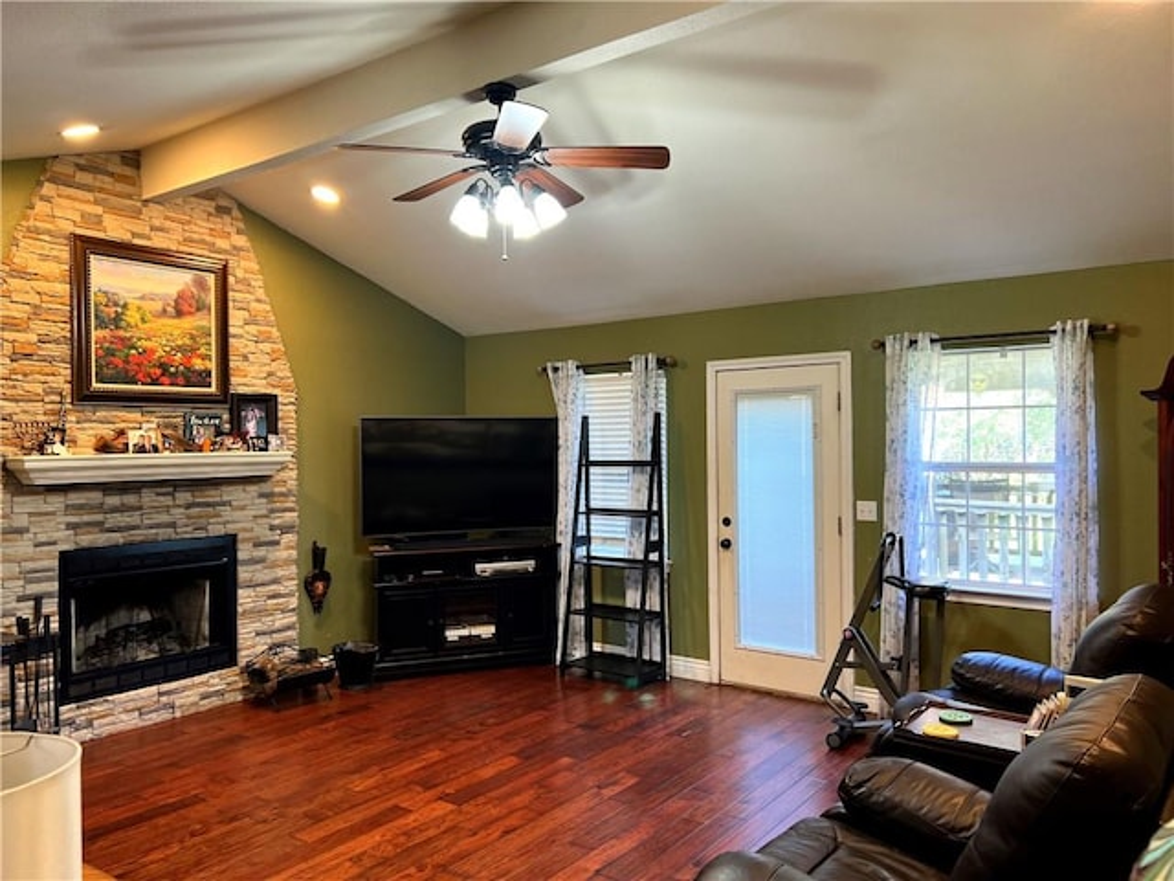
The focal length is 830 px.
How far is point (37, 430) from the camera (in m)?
4.25
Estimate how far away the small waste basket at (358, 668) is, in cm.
536.7
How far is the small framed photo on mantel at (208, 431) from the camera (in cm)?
497.1
